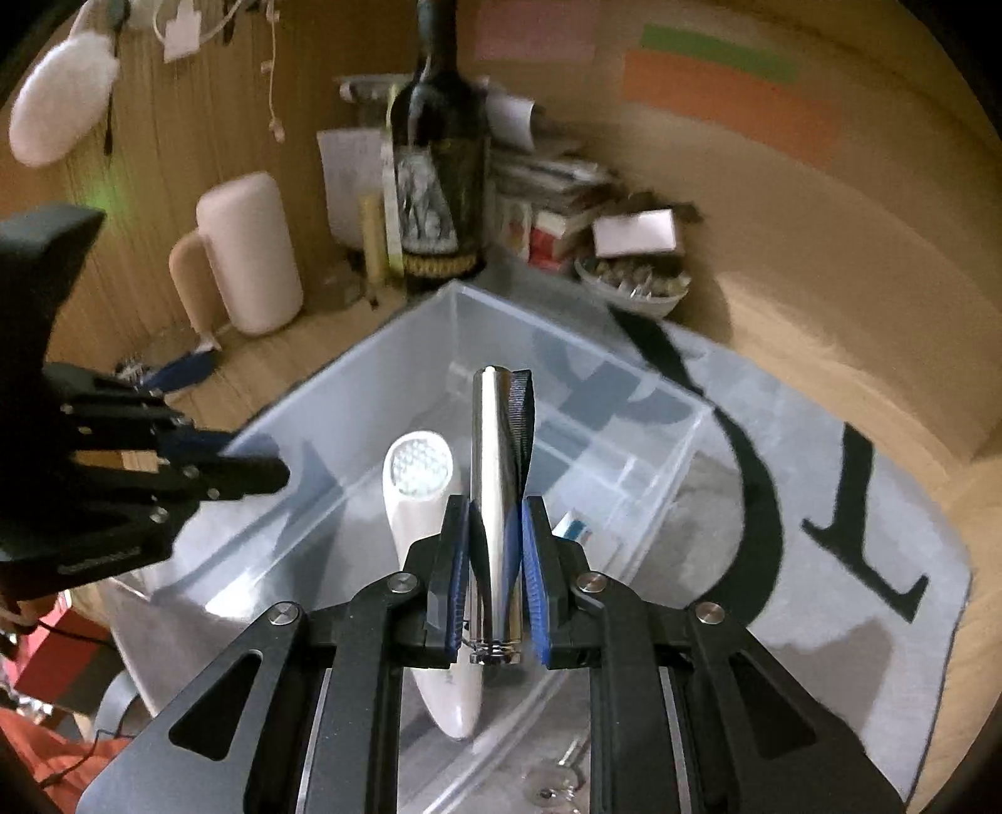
**Question:** In the real world, how wide is the silver cylinder near 495,493 in centimetres? Answer in JSON.
**Answer:** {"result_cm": 1.5}

**Question:** Depth to the silver cylinder near 495,493, please. [centimetres] Answer in JSON.
**Answer:** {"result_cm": 11.8}

